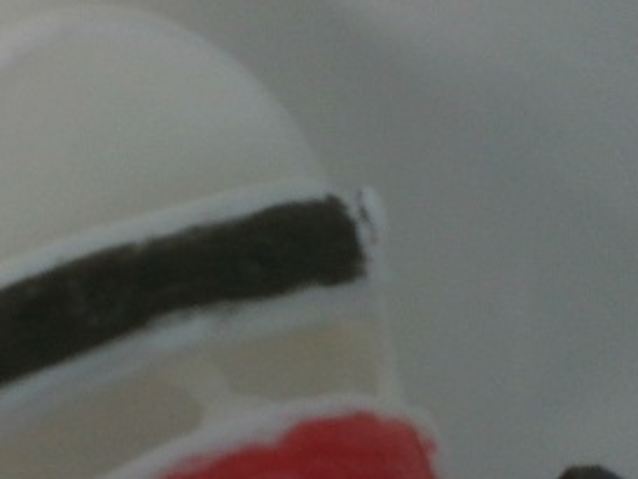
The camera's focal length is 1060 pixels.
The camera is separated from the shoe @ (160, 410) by 9.8 centimetres.
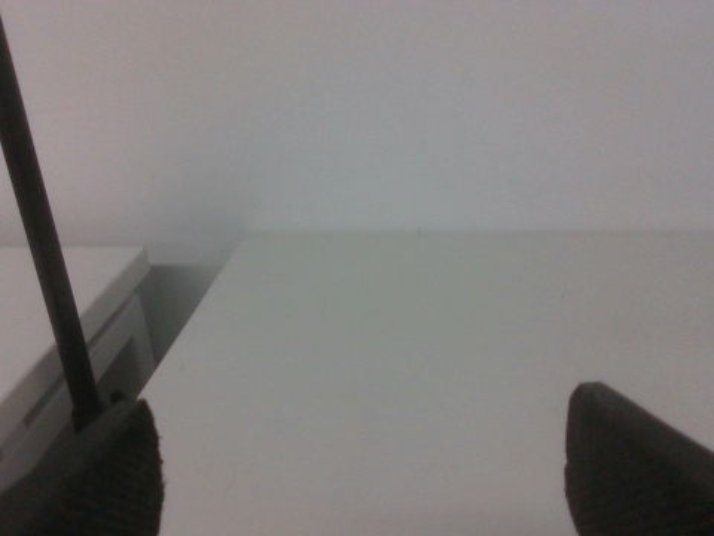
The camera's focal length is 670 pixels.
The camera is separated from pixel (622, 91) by 56.9 centimetres.
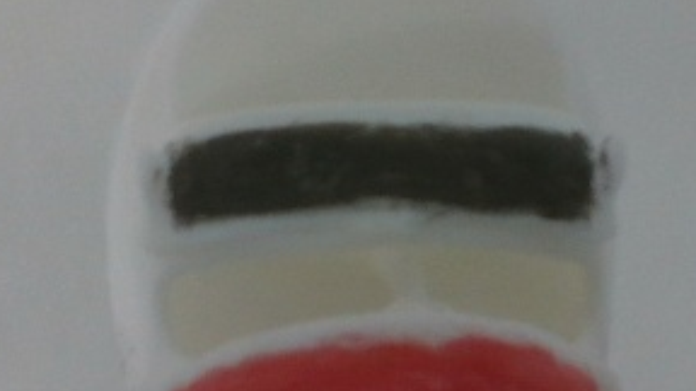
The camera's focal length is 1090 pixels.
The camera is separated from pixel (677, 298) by 28.7 centimetres.
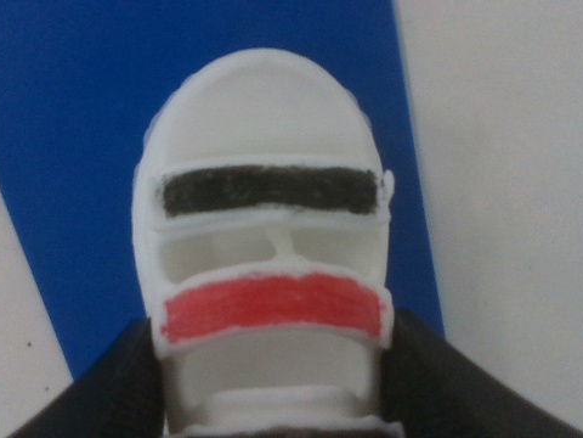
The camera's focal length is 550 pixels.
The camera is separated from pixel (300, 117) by 10.4 centimetres.
